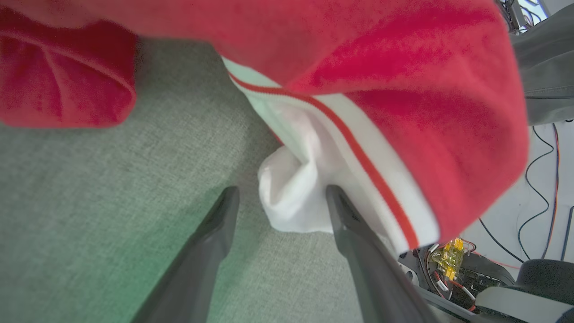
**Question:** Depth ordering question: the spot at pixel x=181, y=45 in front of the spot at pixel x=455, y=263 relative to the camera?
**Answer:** Yes

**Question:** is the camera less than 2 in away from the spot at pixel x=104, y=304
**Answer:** No

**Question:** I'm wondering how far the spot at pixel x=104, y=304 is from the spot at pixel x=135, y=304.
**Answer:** 0.5 in

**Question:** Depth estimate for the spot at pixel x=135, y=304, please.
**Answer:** 3.8 in

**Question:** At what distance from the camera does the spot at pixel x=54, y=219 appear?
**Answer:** 3.4 in

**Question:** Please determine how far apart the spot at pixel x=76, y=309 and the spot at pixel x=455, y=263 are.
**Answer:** 27.5 in

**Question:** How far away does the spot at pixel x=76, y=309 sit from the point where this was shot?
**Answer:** 3.5 in

